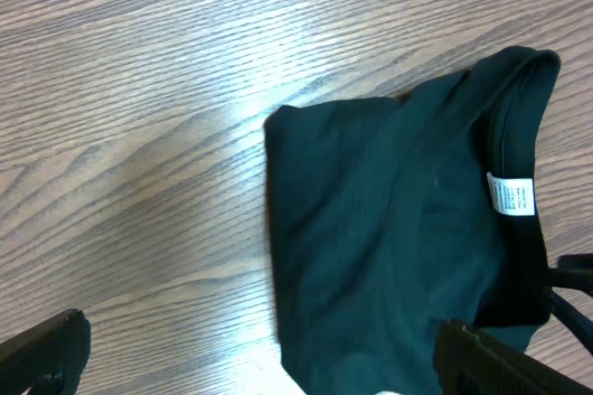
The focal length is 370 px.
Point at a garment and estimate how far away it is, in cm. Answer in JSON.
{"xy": [401, 256], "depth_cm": 28.0}
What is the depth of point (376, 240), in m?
0.28
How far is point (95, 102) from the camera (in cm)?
26.5
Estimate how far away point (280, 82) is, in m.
0.28
